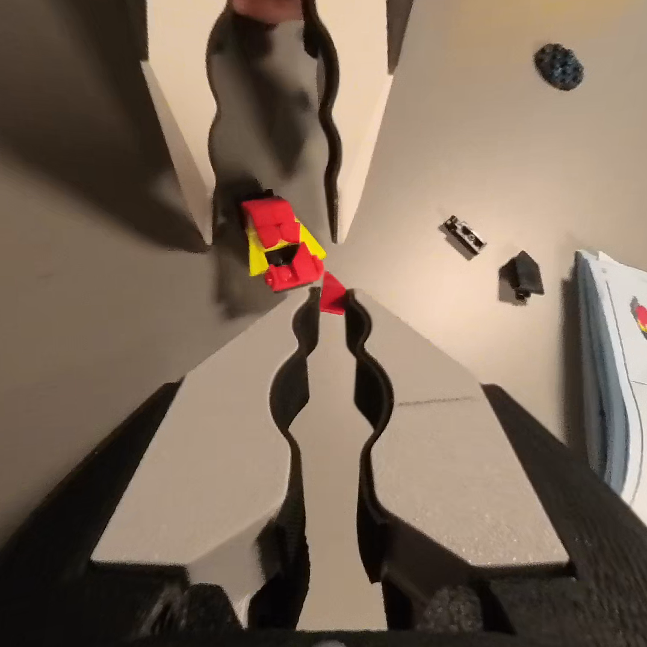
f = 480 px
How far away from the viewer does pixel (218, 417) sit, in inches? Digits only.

3.5

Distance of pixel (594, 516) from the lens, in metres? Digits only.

0.069

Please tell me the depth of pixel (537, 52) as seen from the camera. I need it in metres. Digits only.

0.294

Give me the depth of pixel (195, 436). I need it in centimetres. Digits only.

8.4

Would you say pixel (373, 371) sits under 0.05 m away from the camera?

no

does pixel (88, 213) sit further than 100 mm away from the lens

yes

